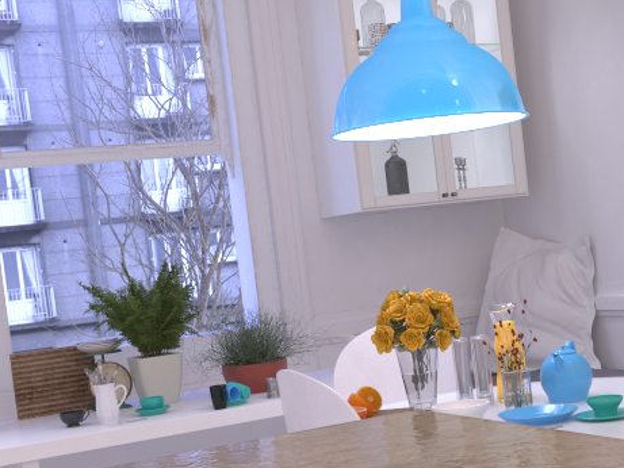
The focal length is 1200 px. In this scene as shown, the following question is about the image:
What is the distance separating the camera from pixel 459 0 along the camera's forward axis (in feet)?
16.6

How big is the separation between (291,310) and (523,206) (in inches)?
46.7

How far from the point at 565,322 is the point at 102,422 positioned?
6.83 ft

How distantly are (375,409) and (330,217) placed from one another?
6.70 feet

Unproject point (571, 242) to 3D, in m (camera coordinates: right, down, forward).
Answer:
(1.12, 0.04, 5.12)

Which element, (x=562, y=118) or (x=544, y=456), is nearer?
(x=544, y=456)

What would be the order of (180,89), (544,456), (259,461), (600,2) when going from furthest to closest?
(180,89), (600,2), (259,461), (544,456)

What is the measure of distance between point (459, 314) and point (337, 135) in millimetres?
2109

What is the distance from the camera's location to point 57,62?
4.92m

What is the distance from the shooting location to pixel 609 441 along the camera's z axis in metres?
1.36

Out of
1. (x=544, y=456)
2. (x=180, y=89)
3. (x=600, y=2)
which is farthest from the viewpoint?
(x=180, y=89)

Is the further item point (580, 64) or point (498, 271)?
point (498, 271)

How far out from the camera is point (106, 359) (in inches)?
189

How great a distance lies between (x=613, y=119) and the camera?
4.79m

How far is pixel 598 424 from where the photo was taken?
2.71m

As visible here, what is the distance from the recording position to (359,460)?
1.43 meters

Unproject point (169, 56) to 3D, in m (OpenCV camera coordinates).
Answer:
(-0.59, -0.74, 5.11)

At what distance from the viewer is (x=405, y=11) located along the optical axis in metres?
3.39

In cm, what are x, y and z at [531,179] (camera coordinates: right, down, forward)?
(98, -25, 535)

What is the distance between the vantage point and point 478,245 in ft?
18.0

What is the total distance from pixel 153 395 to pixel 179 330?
252 millimetres

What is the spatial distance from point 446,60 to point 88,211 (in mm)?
5317
